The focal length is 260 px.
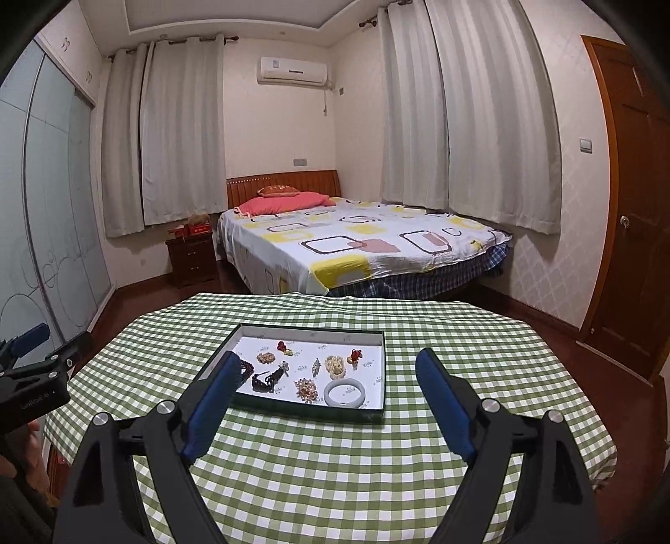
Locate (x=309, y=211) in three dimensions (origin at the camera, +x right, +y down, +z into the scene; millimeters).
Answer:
(-140, -625, 2075)

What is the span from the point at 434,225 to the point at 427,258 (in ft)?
1.639

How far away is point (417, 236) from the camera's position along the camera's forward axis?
1.190 metres

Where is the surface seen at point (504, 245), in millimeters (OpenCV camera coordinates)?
(1113, -257, 1307)

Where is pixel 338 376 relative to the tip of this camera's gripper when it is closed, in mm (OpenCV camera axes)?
(20, 121, 306)

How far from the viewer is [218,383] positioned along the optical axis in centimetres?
9.4

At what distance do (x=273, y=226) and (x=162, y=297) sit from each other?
4.279 feet

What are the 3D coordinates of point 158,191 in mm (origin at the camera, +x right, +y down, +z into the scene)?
(-1588, -910, 1929)

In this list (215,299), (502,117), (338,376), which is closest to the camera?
(338,376)

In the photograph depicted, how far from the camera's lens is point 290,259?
2.930 ft

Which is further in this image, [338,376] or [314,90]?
[314,90]

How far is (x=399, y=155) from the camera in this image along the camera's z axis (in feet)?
6.493

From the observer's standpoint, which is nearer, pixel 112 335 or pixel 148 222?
pixel 112 335

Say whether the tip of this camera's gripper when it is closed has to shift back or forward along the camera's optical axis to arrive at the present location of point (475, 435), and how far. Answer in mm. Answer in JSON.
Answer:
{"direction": "back", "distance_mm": 65}

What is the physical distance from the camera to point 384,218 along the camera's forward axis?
1626 mm

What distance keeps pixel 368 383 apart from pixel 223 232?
6.798ft

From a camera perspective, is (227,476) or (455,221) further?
(455,221)

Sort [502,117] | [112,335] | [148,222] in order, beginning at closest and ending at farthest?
[502,117] → [112,335] → [148,222]

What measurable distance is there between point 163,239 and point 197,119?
4.151ft

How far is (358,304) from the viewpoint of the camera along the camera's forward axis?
0.732m

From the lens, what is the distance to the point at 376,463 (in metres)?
0.276

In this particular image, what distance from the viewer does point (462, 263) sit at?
1.147 meters

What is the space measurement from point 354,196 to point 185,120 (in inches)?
79.99

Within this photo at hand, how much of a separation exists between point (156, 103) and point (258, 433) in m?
2.784

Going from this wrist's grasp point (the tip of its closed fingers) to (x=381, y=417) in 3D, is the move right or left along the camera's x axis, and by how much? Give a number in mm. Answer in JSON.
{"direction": "right", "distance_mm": 79}

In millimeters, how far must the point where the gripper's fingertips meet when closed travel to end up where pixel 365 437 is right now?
266

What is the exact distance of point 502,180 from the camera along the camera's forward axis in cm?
121.9
